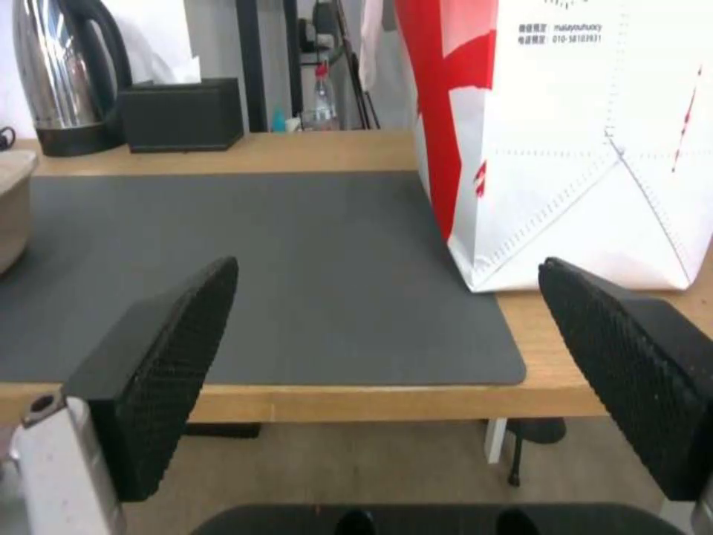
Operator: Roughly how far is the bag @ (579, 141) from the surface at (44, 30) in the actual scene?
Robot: About 86.9 cm.
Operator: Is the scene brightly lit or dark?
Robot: Brightly lit
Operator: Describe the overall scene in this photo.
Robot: A wooden table with a dark grey mat on it is seen from between two black gripper fingers. A metal kettle and a black tissue box sit toward the back left, part of a beige container shows at the left edge, and a large white and red bag stands on the right. Beneath the table, a brownish floor is visible.
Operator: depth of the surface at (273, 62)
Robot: About 114.1 cm.
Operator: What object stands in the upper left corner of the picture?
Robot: A shiny metal electric kettle
